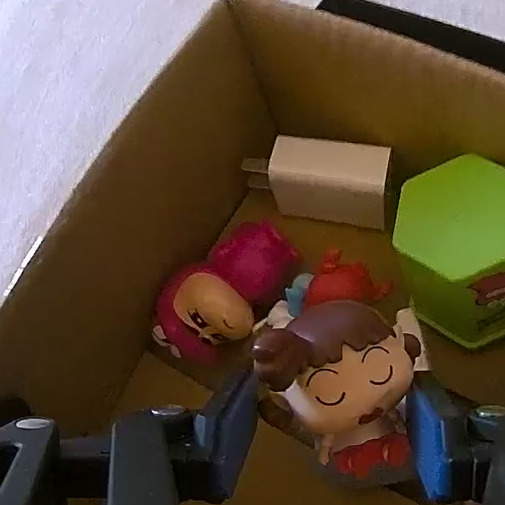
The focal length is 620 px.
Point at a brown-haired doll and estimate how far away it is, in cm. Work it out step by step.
Location: (340, 366)
Endpoints: (328, 465), (340, 301)
Span in pixels = √((340 - 328)² + (465 - 301)²) = 164 px
Real span ≈ 3.6 cm
Depth = focal length × real span / span in pixels = 620 × 3.6 / 164 = 13.6 cm
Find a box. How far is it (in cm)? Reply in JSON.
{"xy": [265, 68], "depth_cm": 22.1}
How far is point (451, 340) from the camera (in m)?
0.22
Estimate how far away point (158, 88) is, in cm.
18.4
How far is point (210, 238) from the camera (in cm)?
24.5
